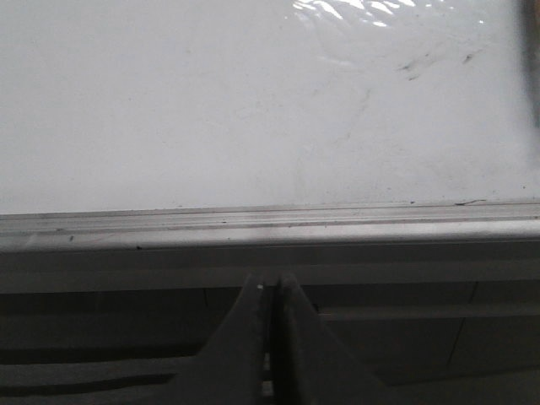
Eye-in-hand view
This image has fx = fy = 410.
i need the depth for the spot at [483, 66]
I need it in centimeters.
~21.8 cm

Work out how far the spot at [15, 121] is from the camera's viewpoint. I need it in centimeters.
~22.0 cm

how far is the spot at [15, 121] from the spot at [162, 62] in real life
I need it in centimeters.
~8.3 cm

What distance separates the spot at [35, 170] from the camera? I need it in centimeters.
~21.8 cm

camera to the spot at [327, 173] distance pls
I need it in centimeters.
~21.5 cm

